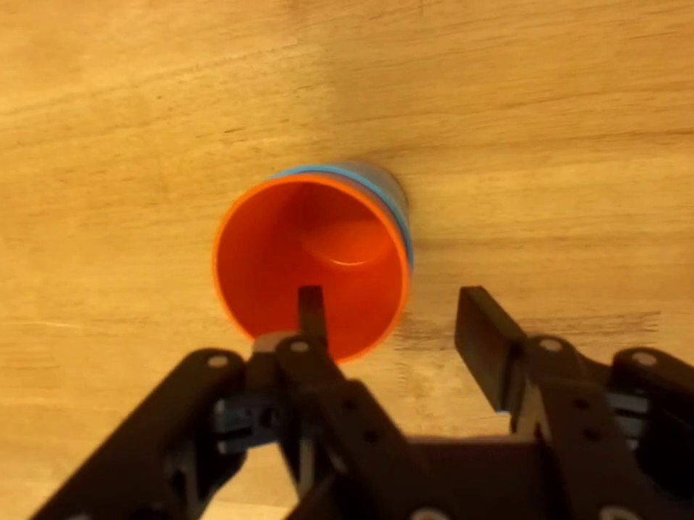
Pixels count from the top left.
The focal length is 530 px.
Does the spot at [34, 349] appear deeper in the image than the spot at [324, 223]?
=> yes
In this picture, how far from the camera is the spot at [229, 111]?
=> 29.0 cm
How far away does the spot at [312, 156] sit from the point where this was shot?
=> 28.9 cm
